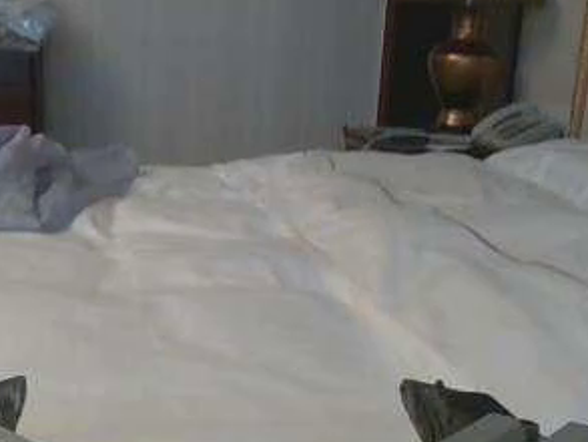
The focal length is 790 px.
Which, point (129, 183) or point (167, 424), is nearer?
point (167, 424)

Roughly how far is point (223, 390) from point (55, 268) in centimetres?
36.4

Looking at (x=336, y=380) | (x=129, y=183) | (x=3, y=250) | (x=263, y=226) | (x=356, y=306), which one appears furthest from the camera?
(x=129, y=183)

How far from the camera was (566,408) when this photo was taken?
57.8 cm

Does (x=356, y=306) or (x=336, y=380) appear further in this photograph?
(x=356, y=306)

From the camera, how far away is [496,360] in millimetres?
654

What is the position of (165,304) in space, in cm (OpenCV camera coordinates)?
(-13.6, 8.8, 82.1)

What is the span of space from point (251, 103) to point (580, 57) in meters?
1.709

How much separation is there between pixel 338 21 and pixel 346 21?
0.039m

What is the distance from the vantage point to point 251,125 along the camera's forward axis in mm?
3771

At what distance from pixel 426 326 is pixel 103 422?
312 mm

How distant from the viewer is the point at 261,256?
3.262 feet

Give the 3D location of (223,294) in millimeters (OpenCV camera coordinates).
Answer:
(-78, 80, 856)

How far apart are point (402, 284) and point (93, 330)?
1.064 feet

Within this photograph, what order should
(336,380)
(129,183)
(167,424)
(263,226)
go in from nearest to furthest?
(167,424) → (336,380) → (263,226) → (129,183)

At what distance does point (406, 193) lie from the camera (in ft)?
4.220

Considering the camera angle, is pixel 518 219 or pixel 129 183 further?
pixel 129 183

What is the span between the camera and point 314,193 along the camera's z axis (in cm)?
126.9

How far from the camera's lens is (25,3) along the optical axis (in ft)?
9.847

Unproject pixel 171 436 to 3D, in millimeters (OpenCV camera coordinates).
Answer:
(-91, 159, 573)

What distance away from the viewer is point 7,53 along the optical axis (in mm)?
2927

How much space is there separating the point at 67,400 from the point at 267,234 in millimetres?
573

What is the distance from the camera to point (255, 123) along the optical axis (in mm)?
3773
